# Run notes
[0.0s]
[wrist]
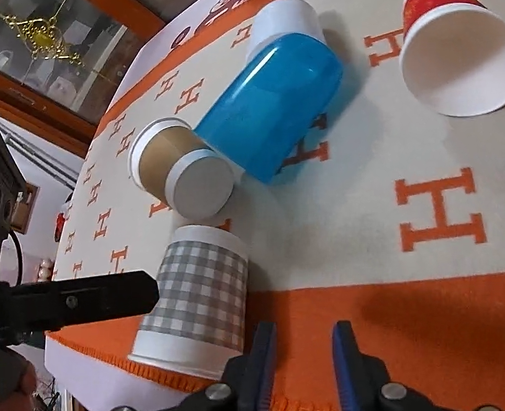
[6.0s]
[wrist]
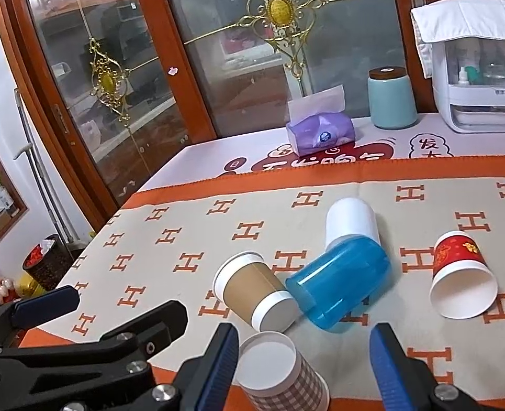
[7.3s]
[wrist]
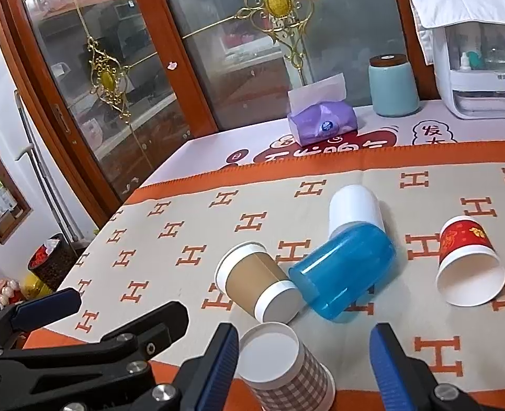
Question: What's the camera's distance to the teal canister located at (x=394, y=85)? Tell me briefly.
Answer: The depth is 63.0 cm.

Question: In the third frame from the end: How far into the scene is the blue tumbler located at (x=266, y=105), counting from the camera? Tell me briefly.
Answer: It's roughly 19.9 cm from the lens.

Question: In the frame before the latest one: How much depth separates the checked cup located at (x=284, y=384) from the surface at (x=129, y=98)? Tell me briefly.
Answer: Roughly 92.6 cm.

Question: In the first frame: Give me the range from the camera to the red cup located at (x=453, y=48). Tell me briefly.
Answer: The red cup located at (x=453, y=48) sits about 13.7 cm away.

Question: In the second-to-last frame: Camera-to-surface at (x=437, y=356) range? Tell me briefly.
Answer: Roughly 24.5 cm.

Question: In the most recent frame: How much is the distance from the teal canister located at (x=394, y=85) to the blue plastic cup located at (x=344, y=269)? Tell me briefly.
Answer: My estimate is 51.8 cm.

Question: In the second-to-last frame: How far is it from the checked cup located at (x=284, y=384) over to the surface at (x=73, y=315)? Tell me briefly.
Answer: Straight line: 47.3 cm.

